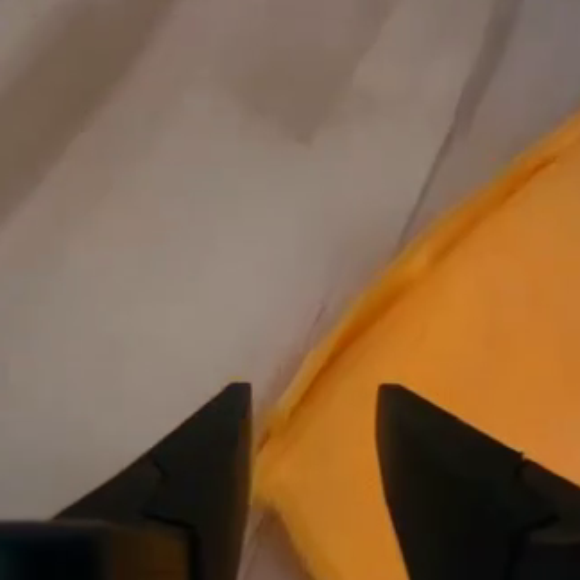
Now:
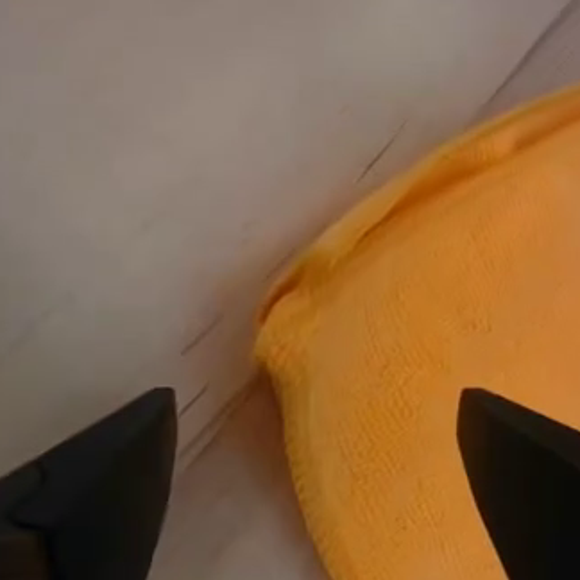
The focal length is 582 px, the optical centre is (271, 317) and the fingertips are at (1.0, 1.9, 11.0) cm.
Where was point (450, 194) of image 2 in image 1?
[385, 319]
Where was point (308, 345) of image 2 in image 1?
[288, 477]
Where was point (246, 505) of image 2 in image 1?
out of view
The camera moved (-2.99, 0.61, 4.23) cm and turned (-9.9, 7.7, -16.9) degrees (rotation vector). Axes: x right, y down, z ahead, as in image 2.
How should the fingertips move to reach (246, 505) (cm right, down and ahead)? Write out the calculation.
Match in image 1: out of view, so can't triangulate
Estimated depth ≈ 12.6 cm
Right of the camera = (x - centre x) · depth / focal length = (246 - 271) · 12.6 / 582 = -0.5 cm
Down from the camera = (y - centre y) · depth / focal length = (505 - 317) · 12.6 / 582 = 4.1 cm
Offset = (right, down, depth) - fingertips = (-0.5, 4.1, 12.6) - (1.0, 1.9, 11.0) = (-1.5, 2.2, 1.6) cm
Between the fingers? no
